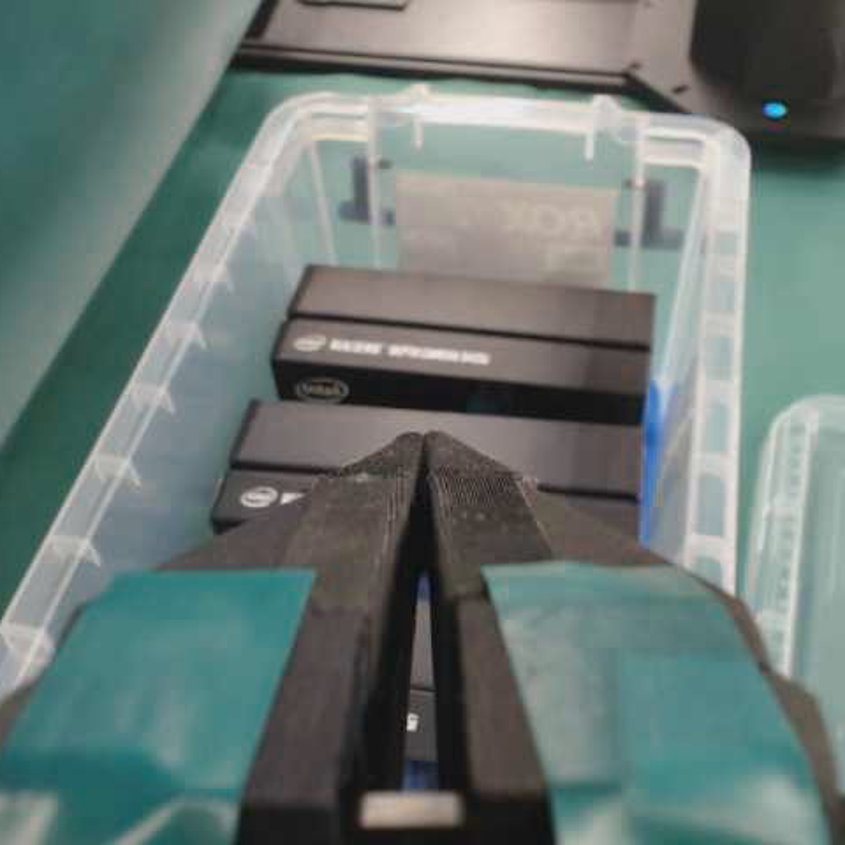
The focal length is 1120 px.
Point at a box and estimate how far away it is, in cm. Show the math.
Position in the image: (328, 361)
Edge pixels: (274, 358), (646, 384)
Apparent size = sqrt((646 - 274)^2 + (384 - 358)^2) = 373 px
Physical size ≈ 13.7 cm
Distance from the camera = focal length * physical size / apparent size = 1120 * 13.7 / 373 = 41.1 cm
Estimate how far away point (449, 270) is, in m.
0.489
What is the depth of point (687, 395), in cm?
37.7
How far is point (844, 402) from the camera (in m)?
0.522
